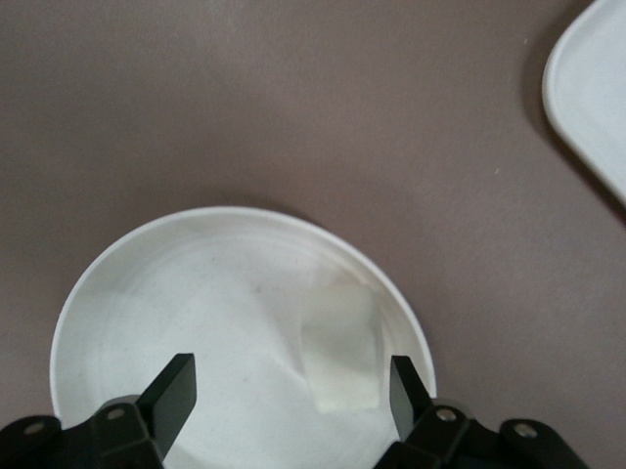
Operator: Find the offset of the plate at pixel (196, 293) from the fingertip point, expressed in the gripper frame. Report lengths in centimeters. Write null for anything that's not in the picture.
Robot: Left 5.4 centimetres, then up 3.0 centimetres, then forward 4.0 centimetres
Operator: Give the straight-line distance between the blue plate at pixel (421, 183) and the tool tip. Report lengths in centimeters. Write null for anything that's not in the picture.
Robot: null
